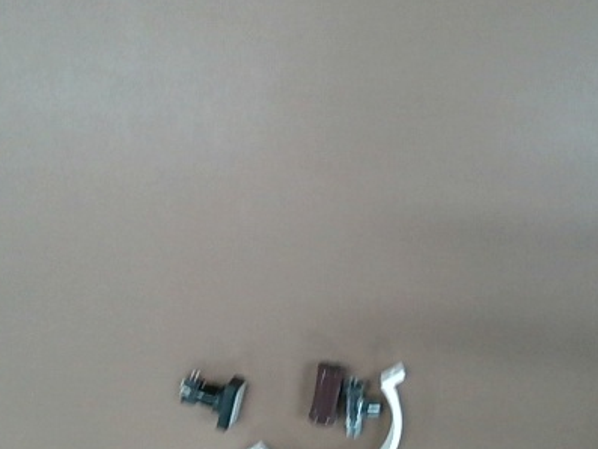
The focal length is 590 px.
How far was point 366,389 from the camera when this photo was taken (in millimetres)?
607

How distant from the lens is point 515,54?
564 mm

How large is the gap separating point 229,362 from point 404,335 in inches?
7.30

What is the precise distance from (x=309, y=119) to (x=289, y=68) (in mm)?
51

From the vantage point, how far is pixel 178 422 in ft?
2.023

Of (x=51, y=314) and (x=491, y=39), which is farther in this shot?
(x=51, y=314)

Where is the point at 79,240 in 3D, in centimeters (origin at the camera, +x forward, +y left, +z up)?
(59.5, 22.5, -1.7)

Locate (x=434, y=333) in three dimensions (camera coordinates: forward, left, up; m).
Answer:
(0.598, -0.140, -0.113)

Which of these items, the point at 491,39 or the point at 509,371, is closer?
the point at 491,39

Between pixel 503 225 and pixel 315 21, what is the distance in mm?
268

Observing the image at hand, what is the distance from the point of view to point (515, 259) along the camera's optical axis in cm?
58.7

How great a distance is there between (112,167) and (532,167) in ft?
1.356

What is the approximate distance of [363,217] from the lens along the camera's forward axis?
23.06 inches

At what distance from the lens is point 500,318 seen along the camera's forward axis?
595 millimetres

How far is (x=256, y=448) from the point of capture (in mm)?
608

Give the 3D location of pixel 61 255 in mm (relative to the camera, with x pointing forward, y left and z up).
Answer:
(597, 245, -32)

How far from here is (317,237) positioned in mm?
589

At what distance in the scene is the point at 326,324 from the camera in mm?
600

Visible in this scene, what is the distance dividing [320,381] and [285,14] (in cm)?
35.9

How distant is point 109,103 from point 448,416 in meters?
0.473

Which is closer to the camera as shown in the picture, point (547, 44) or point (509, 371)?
point (547, 44)
